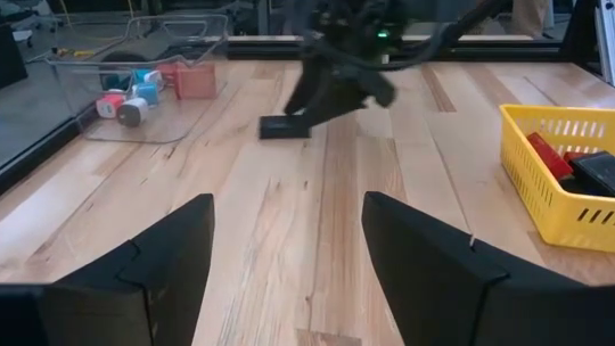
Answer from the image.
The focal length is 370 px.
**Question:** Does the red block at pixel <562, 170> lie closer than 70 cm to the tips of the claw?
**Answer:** Yes

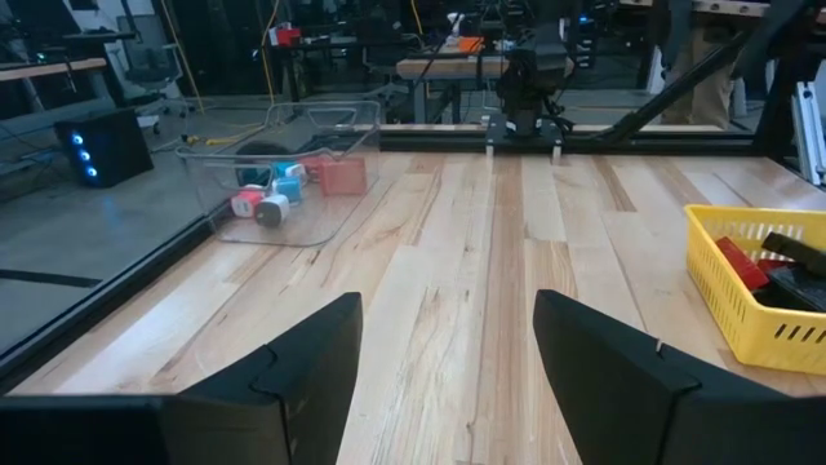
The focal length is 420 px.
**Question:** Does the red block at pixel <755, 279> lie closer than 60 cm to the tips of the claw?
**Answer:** Yes

